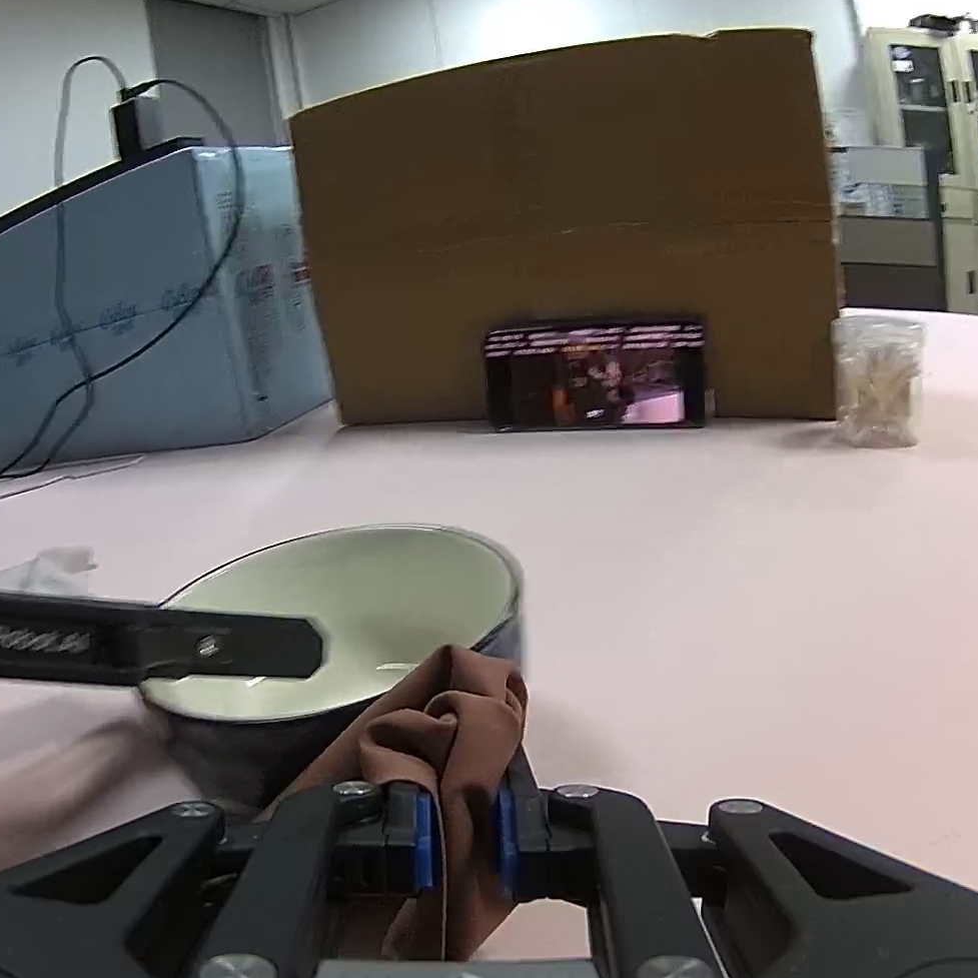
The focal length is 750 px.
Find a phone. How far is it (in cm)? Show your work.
Location: (587, 373)
Edges: (593, 319), (596, 428)
Size in pixels = √((596 - 593)² + (428 - 319)²) = 109 px
True size ≈ 8.1 cm
Distance = focal length · true size / size in pixels = 750 · 8.1 / 109 = 55.7 cm
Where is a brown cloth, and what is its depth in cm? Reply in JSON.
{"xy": [447, 731], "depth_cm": 12.4}
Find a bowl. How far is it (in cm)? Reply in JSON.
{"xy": [386, 595], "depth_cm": 24.1}
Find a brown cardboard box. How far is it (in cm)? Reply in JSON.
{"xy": [637, 175], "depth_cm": 46.5}
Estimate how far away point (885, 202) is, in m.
1.864
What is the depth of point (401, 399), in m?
0.622
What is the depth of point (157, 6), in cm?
294.5
